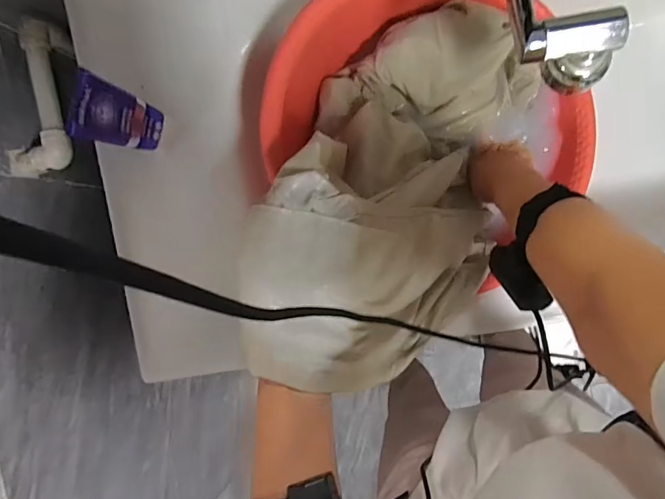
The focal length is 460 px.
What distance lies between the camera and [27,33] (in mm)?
678

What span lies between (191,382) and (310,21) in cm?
78.5

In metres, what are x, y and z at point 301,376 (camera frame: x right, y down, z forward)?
(-0.022, 0.101, 0.366)

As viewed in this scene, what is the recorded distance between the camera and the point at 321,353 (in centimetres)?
37.2

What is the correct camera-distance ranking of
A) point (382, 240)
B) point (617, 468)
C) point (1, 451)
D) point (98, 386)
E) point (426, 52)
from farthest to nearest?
point (98, 386), point (1, 451), point (426, 52), point (382, 240), point (617, 468)

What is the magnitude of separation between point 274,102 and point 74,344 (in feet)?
1.637

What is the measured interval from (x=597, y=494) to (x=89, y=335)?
2.403 feet

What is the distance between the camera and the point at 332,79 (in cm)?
54.5

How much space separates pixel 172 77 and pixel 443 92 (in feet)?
1.035

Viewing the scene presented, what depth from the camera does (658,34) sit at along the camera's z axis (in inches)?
22.16

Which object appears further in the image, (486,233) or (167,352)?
(167,352)

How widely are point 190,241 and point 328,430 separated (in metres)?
0.308

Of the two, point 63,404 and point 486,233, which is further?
point 63,404

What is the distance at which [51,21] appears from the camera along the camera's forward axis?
2.248 feet

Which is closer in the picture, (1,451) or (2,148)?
(1,451)

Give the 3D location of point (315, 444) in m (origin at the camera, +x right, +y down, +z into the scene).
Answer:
(-0.011, 0.155, 0.362)

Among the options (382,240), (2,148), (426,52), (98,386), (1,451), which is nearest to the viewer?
(382,240)

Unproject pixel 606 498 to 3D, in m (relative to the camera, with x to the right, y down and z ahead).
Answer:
(0.147, 0.134, 0.229)

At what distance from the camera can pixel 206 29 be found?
1.791 ft

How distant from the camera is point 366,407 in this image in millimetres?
1439

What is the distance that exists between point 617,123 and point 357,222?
48.0 centimetres

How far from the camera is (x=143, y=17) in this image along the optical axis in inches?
21.34

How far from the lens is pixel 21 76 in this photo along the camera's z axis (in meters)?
0.725
